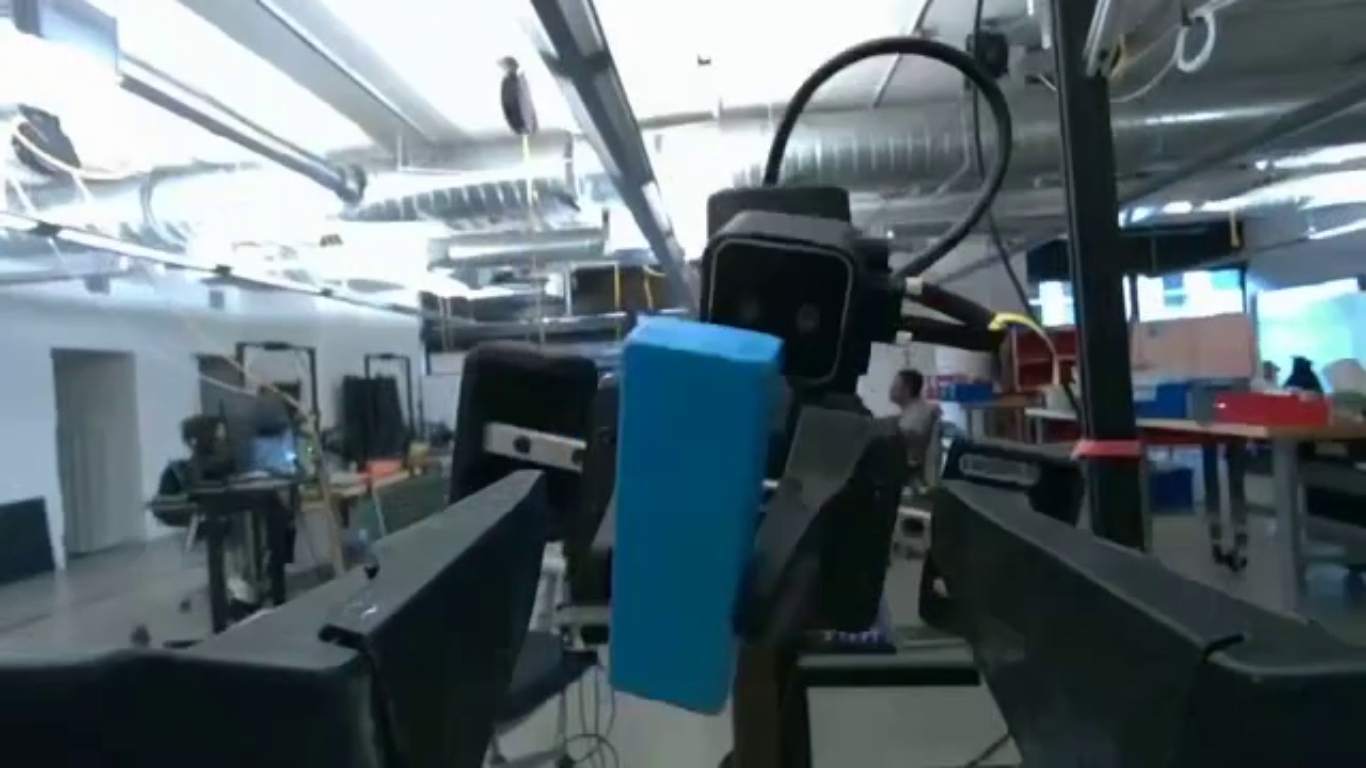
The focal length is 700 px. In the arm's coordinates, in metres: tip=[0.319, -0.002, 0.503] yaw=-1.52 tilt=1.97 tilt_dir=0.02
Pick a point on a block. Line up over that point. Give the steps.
Block: at (694, 513)
Going straight down, the gripper lands at: (752, 510)
Offset right in the image ≈ -0.010 m
Offset up in the image ≈ 0.009 m
Image right, in the arm's axes = (cos(yaw), sin(yaw)) = (cos(-1.52), sin(-1.52)) = (0.051, -0.999)
Image up, in the arm's axes = (-sin(yaw), cos(yaw)) = (0.999, 0.051)
Move = offset right · image right + offset up · image up = -0.010 · (0.051, -0.999) + 0.009 · (0.999, 0.051) = (0.008, 0.010) m
Goal = tip + move = (0.319, -0.002) + (0.008, 0.010) = (0.327, 0.008) m
Distance to move = √(0.008² + 0.010²) = 0.013 m
Lined up to begin with (within 0.02 m)? 0.013 < 0.02, so yes
